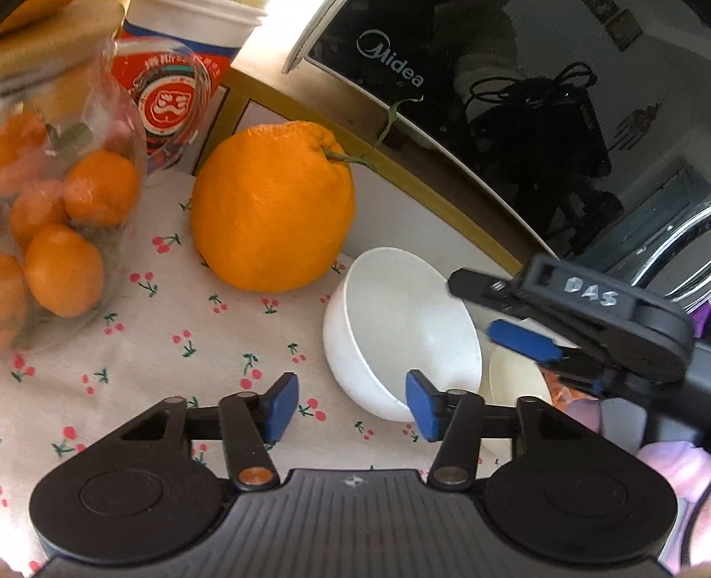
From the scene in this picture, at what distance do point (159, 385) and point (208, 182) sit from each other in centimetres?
11.0

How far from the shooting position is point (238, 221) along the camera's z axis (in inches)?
6.27

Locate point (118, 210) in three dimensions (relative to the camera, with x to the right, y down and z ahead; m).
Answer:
(-0.100, -0.039, 0.112)

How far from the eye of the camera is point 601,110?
0.453 ft

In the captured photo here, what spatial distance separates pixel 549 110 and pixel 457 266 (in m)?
0.18

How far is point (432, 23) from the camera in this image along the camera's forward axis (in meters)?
0.12

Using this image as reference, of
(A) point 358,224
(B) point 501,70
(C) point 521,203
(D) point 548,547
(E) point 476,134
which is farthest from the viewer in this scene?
(A) point 358,224

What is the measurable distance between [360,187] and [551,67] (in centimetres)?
17.1

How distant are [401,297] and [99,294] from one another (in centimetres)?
18.1

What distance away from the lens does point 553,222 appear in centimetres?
21.1

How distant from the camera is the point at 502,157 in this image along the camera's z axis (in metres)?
0.18

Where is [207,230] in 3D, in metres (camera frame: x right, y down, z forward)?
(-0.081, -0.040, 0.168)

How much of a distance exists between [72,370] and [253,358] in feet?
0.33

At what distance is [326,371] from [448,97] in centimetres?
17.8

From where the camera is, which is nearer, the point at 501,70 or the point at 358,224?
the point at 501,70

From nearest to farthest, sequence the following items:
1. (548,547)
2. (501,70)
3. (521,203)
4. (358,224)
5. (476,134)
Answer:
(548,547), (501,70), (476,134), (521,203), (358,224)

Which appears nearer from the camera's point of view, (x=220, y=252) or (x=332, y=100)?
(x=220, y=252)

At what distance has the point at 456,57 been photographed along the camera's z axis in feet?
0.44

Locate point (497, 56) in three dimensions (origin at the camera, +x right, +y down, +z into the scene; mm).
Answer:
(80, -135, 130)

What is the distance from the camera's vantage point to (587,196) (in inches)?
7.44

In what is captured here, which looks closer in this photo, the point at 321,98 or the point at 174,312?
the point at 174,312

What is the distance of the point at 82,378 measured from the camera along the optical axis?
110mm

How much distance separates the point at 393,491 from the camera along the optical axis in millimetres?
54
